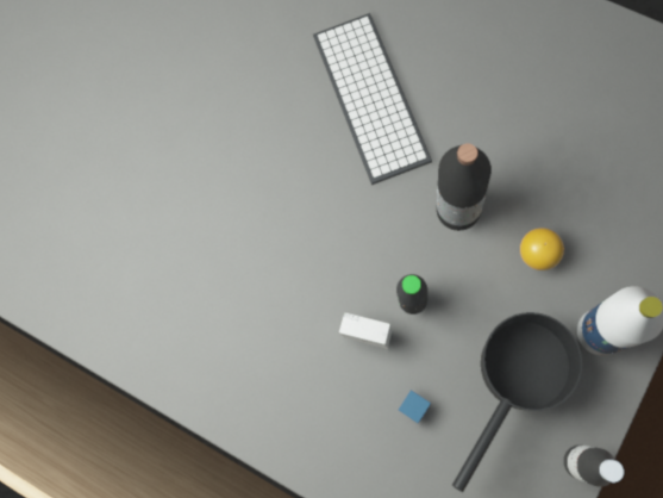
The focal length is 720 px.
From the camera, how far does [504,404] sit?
1218mm

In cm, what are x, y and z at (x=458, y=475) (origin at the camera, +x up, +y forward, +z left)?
(-37.5, 118.0, -21.1)

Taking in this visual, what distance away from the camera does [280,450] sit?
1.343 metres

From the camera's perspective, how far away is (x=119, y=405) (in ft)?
7.180

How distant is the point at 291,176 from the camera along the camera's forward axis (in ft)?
4.808

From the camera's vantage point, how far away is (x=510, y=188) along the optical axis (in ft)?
4.597

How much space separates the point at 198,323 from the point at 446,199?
547 mm

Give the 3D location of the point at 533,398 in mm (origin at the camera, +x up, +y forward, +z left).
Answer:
(-274, 1301, -371)

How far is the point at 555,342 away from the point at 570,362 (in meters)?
0.048

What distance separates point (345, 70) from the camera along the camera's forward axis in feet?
4.875

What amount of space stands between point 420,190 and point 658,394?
1.023m

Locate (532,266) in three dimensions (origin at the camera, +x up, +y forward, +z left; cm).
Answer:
(-3.2, 131.6, -37.4)

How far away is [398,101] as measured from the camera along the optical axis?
1.456m

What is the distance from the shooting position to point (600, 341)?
1.194 metres

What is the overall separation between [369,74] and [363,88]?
3.3 centimetres

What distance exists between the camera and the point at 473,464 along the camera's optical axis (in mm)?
1182

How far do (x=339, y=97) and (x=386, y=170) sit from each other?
0.190 m
